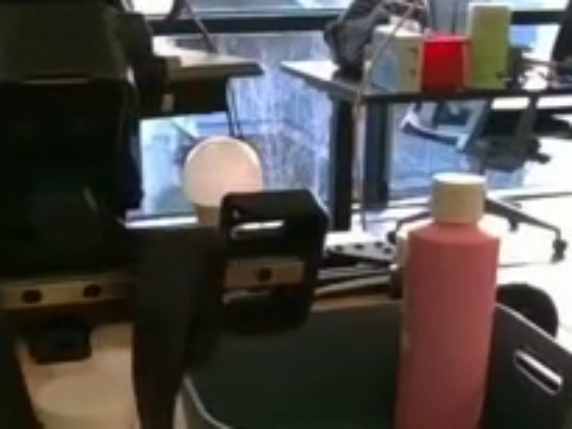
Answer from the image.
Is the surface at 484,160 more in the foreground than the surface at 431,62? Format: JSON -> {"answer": false}
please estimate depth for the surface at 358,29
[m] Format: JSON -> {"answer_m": 2.71}
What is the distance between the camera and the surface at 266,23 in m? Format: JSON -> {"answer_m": 3.65}
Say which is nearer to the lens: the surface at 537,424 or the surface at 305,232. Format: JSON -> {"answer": "surface at 305,232"}
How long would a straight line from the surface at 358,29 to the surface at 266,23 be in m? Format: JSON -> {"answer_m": 1.00}
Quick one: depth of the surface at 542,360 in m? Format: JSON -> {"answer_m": 0.50}
